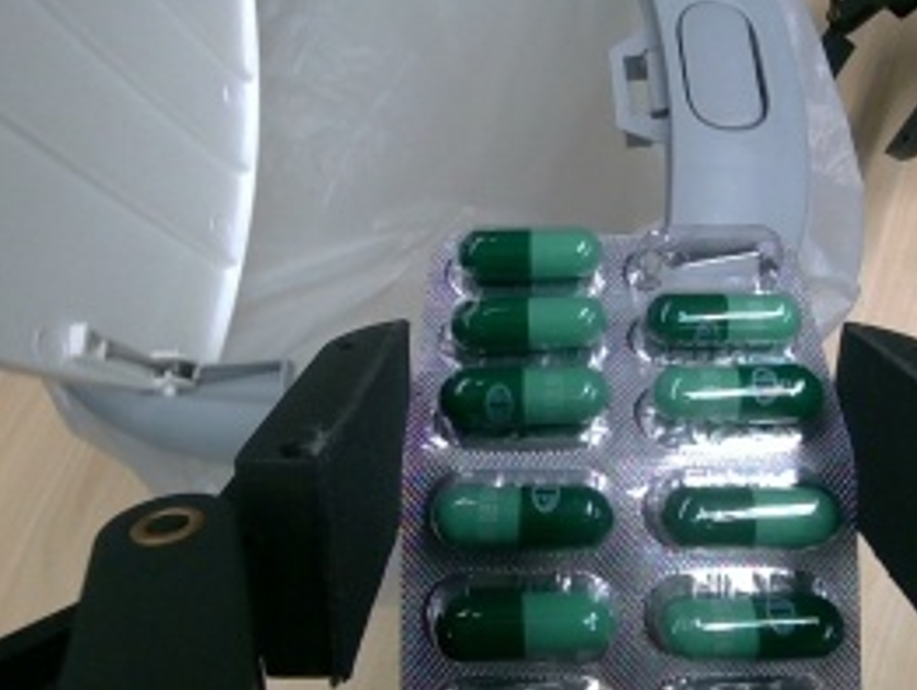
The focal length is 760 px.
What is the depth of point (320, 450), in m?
0.068
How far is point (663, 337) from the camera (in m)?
0.091
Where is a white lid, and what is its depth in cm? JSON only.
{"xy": [40, 33], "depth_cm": 16.2}
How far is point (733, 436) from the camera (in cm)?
8.7
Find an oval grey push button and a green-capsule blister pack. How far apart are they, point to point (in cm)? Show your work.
Oval grey push button: pixel (719, 47), depth ≈ 20.1 cm
Green-capsule blister pack: pixel (631, 600), depth ≈ 8.0 cm
Difference in the image plane ≈ 10.9 cm
Depth difference = 20.1 - 8.0 = 12.1 cm
Distance = √(difference in the image plane² + depth difference²) = √(10.9² + 12.1²) = 16.3 cm
